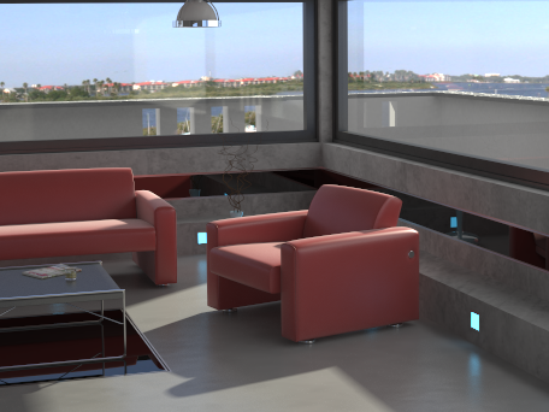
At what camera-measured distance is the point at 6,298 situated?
6.39 m

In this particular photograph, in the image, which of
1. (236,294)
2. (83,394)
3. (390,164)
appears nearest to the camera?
(83,394)

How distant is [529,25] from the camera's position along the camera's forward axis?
23.6ft

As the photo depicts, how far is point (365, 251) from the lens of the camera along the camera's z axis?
23.2 feet

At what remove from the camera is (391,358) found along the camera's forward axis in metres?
6.66

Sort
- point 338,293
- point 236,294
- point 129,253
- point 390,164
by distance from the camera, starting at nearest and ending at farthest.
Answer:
point 338,293 < point 236,294 < point 390,164 < point 129,253

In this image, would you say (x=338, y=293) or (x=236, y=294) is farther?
(x=236, y=294)

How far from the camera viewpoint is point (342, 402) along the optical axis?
5847 millimetres

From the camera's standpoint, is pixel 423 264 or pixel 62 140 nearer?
pixel 423 264

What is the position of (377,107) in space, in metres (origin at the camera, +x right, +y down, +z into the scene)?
(0.92, -0.89, 9.65)

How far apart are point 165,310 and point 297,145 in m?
3.10

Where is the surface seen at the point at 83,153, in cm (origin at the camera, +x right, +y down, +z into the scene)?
(-177, -49, 981)

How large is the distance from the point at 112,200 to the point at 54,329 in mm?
1947

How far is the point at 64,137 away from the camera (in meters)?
9.88

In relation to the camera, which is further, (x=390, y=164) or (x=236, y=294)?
(x=390, y=164)

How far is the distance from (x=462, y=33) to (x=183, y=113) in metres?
3.17

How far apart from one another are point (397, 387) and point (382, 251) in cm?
127

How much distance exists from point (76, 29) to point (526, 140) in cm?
448

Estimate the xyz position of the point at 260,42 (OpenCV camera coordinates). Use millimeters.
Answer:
(-136, -1591, 10347)

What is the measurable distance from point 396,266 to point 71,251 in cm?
257

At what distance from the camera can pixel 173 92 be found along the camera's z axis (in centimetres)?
1015

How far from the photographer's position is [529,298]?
6.92m

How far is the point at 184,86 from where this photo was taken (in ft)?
33.4
